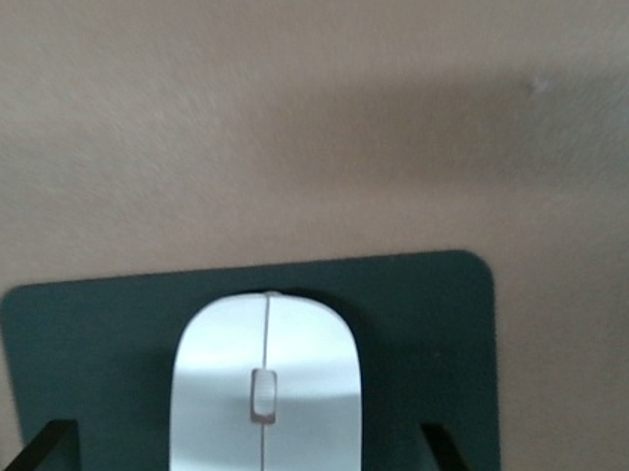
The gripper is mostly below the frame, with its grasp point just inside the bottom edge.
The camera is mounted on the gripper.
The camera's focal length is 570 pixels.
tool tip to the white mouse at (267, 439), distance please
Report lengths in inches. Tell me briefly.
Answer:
Estimated at 0.3 inches.
